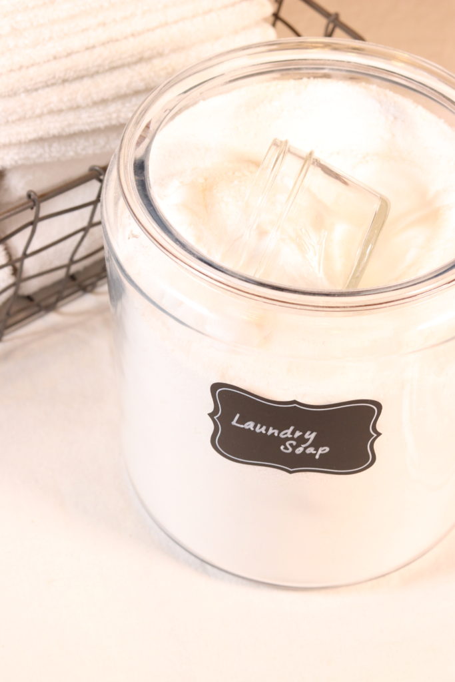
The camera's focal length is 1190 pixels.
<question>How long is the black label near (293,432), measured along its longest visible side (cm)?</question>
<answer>7.9 cm</answer>
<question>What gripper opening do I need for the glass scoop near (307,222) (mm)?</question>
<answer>66 mm</answer>
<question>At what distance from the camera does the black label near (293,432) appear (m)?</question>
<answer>0.579 m</answer>
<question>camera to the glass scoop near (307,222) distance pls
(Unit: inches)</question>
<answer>24.1 in</answer>
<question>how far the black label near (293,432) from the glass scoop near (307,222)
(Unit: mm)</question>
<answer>111 mm</answer>
